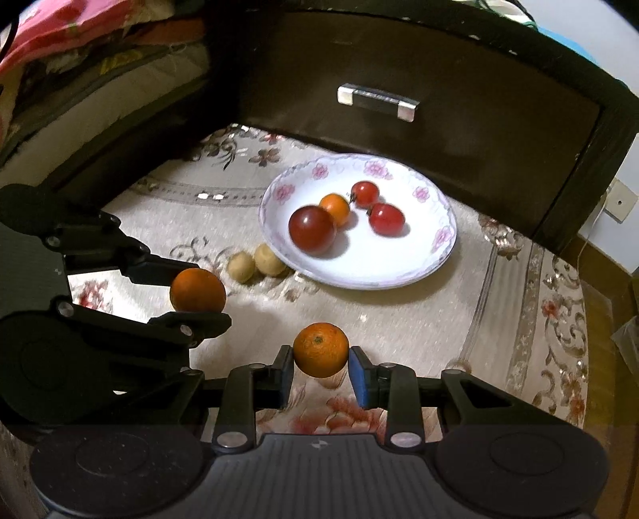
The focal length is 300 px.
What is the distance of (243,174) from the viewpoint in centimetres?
34.2

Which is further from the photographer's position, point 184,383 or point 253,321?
point 253,321

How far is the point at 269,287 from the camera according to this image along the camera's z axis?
24.9cm

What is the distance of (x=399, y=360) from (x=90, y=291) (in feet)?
0.969

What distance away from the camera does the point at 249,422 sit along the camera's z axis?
2.53 inches

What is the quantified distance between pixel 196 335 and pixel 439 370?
0.171 metres

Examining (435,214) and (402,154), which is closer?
(435,214)

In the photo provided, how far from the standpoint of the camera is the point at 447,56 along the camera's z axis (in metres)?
0.205

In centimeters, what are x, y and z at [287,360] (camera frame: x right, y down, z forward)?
(-1.5, 3.4, 12.5)

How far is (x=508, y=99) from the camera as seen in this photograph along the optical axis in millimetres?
203

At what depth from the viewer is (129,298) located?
9.18 inches

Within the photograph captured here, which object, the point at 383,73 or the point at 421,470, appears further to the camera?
the point at 383,73

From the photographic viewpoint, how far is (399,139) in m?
0.309

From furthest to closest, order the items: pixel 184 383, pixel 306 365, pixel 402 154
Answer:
pixel 402 154 > pixel 306 365 > pixel 184 383

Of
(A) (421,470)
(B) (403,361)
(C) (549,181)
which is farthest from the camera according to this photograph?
(C) (549,181)

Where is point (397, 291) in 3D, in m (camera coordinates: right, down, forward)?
(0.065, 0.008, 0.247)

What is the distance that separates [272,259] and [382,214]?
0.349ft

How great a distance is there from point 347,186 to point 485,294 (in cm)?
18.2

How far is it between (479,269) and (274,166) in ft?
0.873

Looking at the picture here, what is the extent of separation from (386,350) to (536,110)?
0.268 metres

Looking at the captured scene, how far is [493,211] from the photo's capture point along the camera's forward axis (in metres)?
0.304

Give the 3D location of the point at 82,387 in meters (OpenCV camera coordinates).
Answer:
(-0.074, 0.032, 0.064)

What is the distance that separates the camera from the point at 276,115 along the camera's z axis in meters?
0.369
